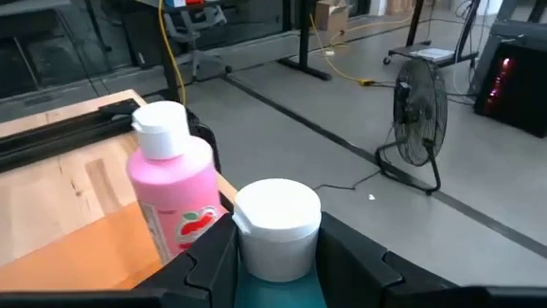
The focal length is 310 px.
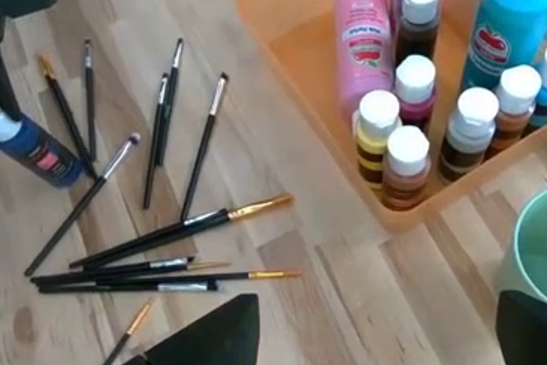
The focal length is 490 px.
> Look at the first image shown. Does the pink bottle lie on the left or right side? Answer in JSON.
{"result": "left"}
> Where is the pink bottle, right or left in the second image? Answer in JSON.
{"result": "right"}
